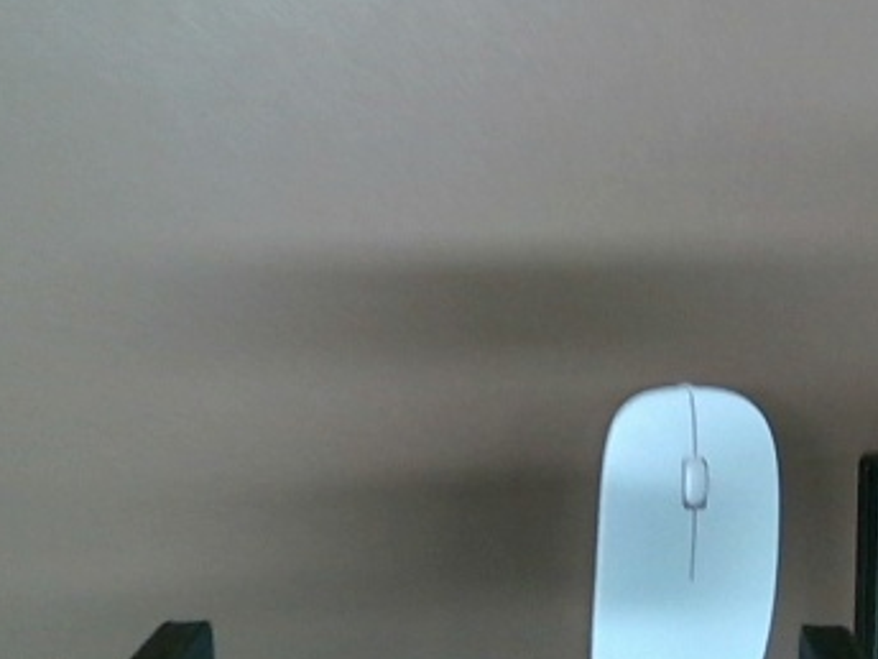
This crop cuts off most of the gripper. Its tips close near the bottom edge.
Where's the mouse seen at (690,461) relative to the claw, left or right?
Right.
Tell me whether the jaws would still fall short of the mouse once pushed 60 millimetres along their axis. (Y/N)
Y.
